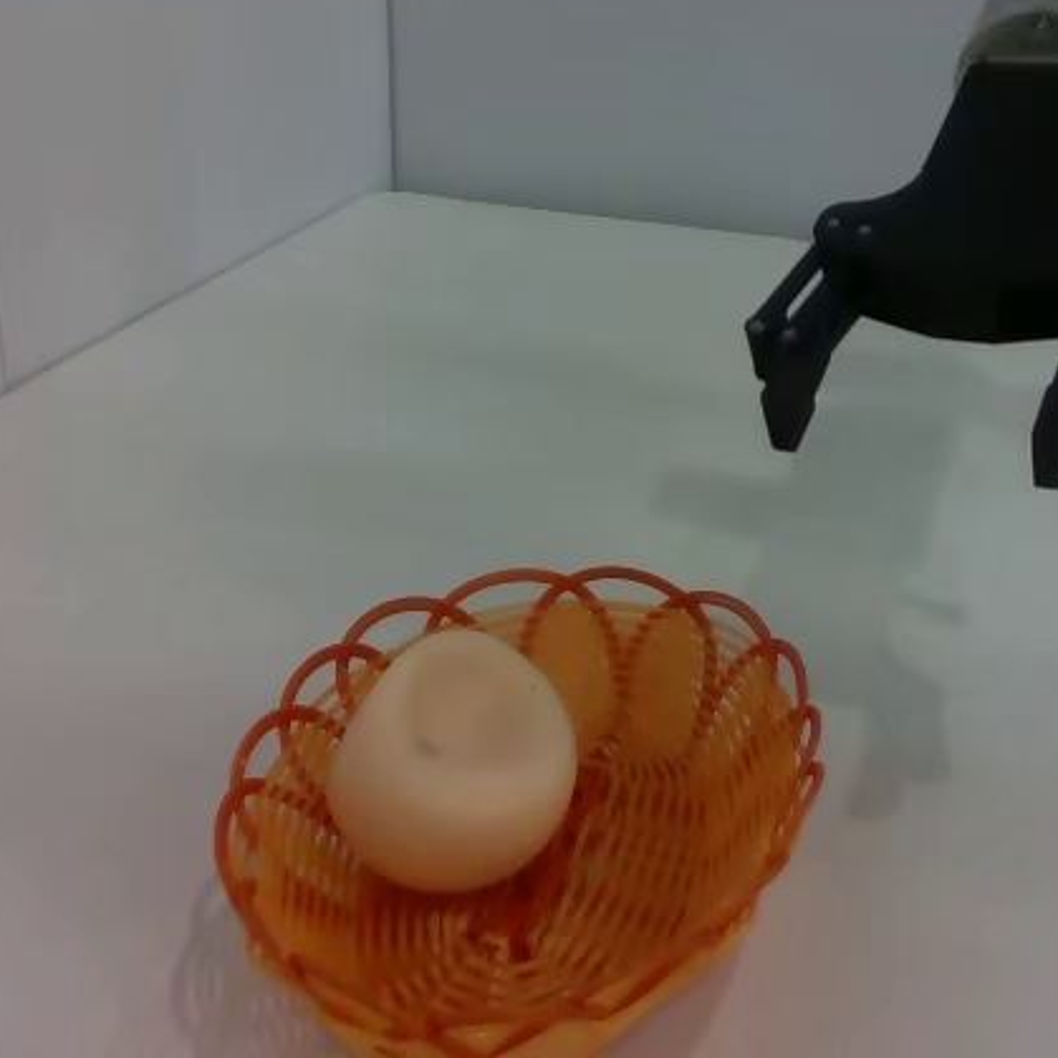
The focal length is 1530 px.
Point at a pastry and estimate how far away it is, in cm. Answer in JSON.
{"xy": [455, 758], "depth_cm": 35.2}
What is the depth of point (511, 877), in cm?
36.0
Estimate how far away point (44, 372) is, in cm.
65.5
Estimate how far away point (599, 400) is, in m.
0.659
